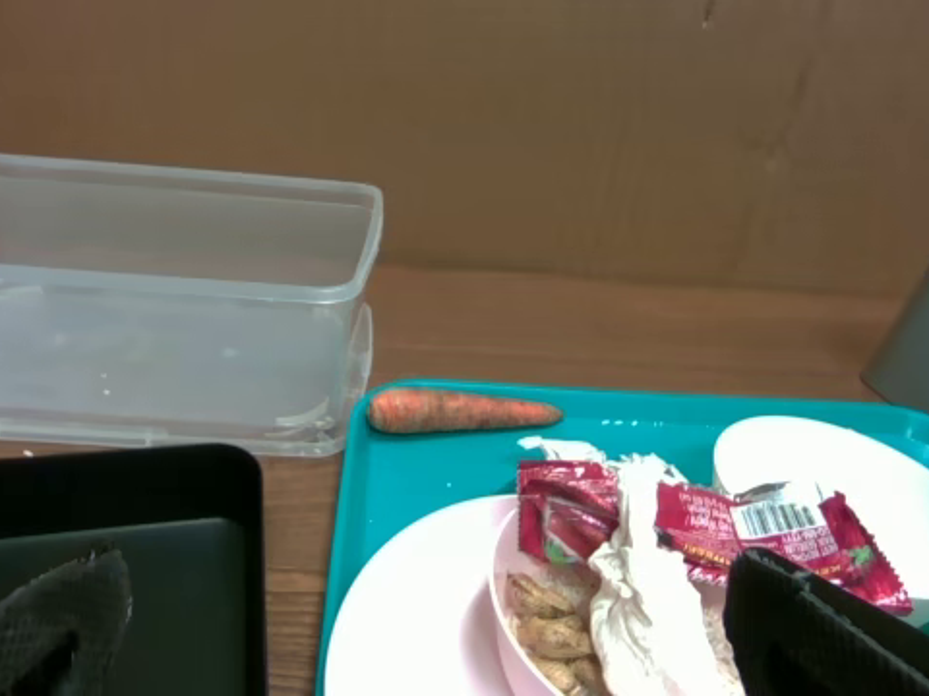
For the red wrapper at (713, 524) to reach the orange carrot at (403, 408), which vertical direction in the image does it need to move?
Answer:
up
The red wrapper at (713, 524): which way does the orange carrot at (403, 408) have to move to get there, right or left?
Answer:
right
